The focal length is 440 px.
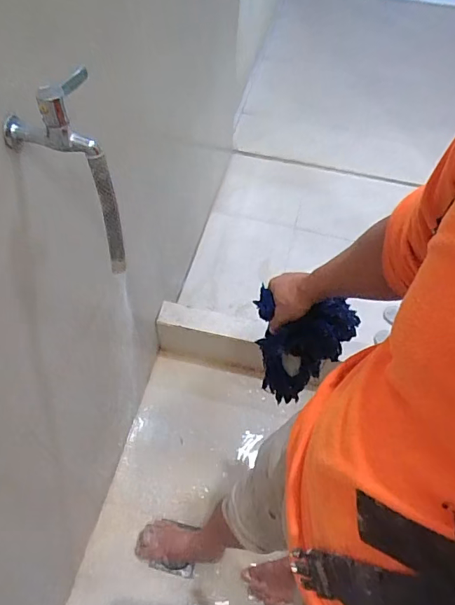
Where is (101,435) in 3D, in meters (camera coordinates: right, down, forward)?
(-0.342, 0.361, 1.195)

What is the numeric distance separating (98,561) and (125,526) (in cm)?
9.7

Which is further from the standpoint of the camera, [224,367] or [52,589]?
[224,367]

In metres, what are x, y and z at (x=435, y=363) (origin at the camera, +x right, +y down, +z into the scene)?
(0.120, 0.035, 0.257)

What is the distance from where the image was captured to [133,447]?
127.3 centimetres

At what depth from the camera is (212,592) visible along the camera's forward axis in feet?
3.62

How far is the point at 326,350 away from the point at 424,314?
0.52 metres

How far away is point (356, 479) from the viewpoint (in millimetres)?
302

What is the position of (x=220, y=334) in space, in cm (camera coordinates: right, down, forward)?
(-2.2, 9.7, 134.4)

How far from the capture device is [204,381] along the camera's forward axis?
142.1cm

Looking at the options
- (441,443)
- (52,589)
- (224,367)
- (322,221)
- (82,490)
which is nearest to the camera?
(441,443)

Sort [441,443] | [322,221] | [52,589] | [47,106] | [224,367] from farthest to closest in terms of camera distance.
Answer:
[322,221]
[224,367]
[52,589]
[47,106]
[441,443]

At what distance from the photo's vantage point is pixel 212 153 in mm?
1924

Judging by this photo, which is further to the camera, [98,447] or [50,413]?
[98,447]

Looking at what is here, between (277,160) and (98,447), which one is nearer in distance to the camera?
(98,447)

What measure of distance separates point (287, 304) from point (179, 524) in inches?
31.41

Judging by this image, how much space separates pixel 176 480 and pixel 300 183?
4.284 ft

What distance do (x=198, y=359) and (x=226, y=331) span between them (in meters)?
0.15

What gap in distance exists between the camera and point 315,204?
188.6 cm

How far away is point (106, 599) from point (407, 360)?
1112 mm

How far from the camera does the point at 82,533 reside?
1.13 meters

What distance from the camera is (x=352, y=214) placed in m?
1.87

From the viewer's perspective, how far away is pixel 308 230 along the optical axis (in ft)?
6.05
